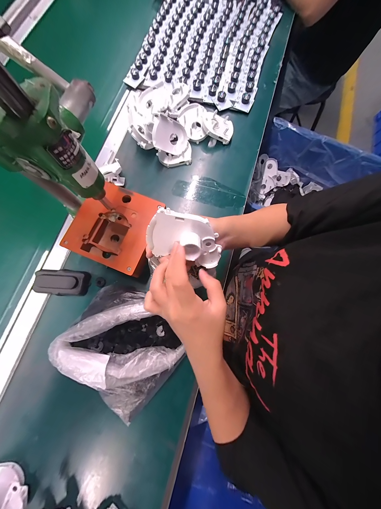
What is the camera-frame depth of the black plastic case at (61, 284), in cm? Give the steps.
Edge pixels: (33, 283), (90, 282)
Actual size across the view: about 11.8 cm
Size in the image = sqrt((90 - 33)^2 + (283 - 282)^2) = 57 px
Focal length: about 170 px
Distance = focal length * actual size / size in the image = 170 * 11.8 / 57 = 35.2 cm
